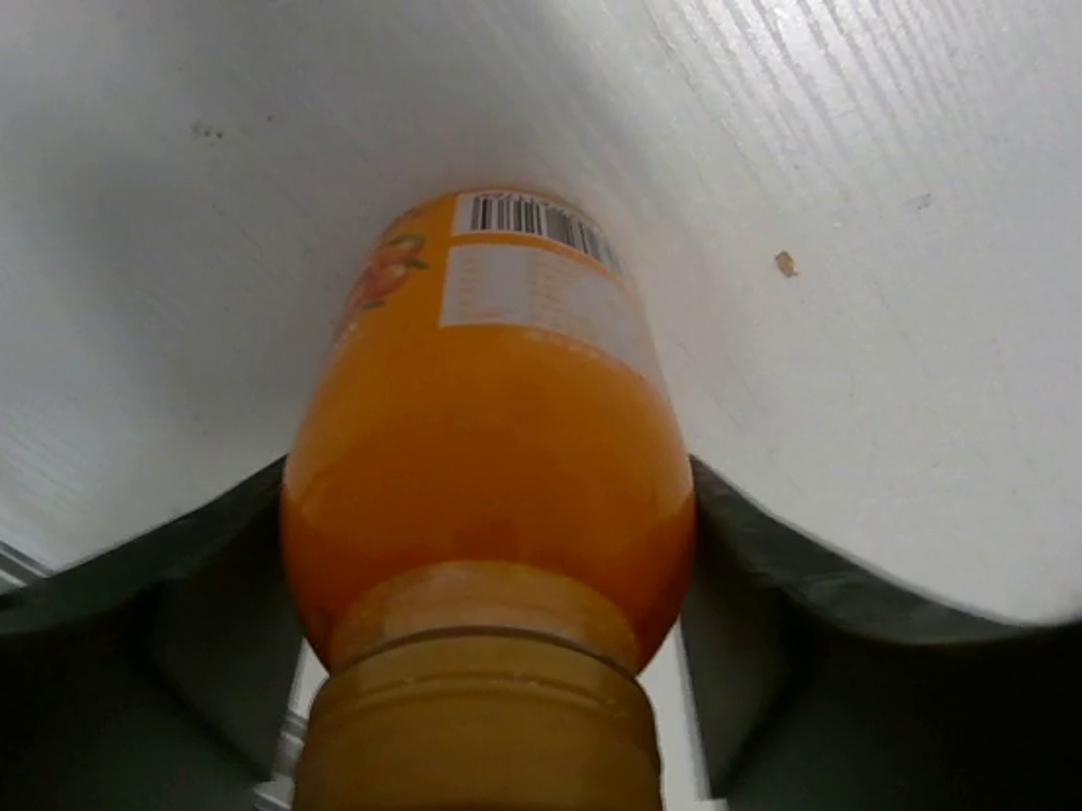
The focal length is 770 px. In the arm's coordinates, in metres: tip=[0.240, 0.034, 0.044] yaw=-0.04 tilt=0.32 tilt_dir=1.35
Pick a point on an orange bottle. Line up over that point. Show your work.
Orange bottle: at (489, 433)
Where the gripper would land: (491, 369)
Gap right in the picture ~ -0.001 m
Gap up in the picture ~ 0.039 m, after correcting for the viewing angle (in raw pixels, the point is below the landing spot)
Picture right, in the arm's axes = (cos(yaw), sin(yaw)) = (cos(-0.04), sin(-0.04)) = (0.999, -0.040)
Picture up, in the arm's axes = (-sin(yaw), cos(yaw)) = (0.040, 0.999)
Move = gap right * picture right + gap up * picture up = -0.001 * (0.999, -0.040) + 0.039 * (0.040, 0.999) = (0.001, 0.039) m
New position = tip + move = (0.240, 0.034) + (0.001, 0.039) = (0.241, 0.073) m
Distance to move = sqrt(0.001**2 + 0.039**2) = 0.039 m
Lined up to begin with (within 0.02 m)? 0.039 >= 0.02, so no
